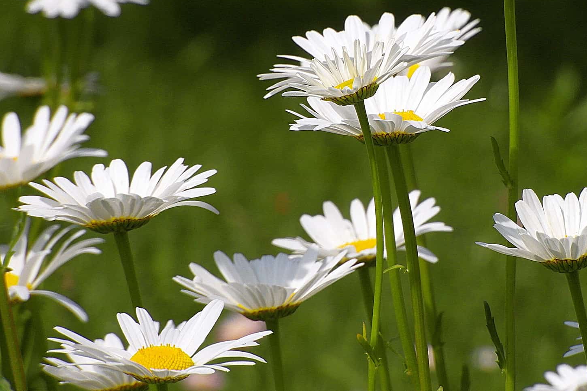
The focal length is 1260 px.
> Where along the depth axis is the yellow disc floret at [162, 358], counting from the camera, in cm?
33.5 centimeters
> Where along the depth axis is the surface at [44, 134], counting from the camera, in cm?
43.9 centimeters
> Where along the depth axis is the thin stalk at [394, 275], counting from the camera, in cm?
35.1 centimeters
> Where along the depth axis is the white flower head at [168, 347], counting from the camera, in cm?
34.4 centimeters
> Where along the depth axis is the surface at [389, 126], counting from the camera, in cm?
34.8 centimeters
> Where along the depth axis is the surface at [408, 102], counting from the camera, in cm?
37.8 centimeters
